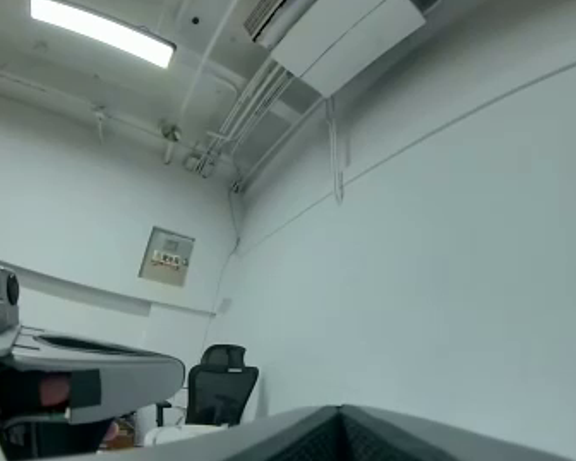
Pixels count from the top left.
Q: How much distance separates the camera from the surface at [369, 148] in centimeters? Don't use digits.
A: one hundred thirty-five centimetres
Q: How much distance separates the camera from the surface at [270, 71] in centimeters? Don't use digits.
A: one hundred seventy-four centimetres
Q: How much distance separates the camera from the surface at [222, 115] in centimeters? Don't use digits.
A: two hundred twenty centimetres
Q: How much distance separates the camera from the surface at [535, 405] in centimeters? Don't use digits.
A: thirty-seven centimetres
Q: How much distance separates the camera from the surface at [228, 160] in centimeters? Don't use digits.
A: two hundred fifty-four centimetres
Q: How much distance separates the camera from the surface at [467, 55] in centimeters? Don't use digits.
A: ninety-nine centimetres
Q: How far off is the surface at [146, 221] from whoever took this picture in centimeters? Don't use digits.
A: two hundred thirty-three centimetres
